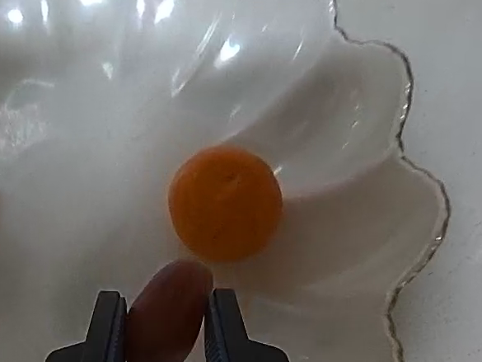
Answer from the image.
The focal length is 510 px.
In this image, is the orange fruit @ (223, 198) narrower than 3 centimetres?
no

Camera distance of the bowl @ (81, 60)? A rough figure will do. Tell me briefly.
From the viewpoint of this photo, the bowl @ (81, 60) is 26 centimetres away.

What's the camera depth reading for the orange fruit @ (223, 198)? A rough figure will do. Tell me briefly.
The orange fruit @ (223, 198) sits 19 centimetres from the camera.

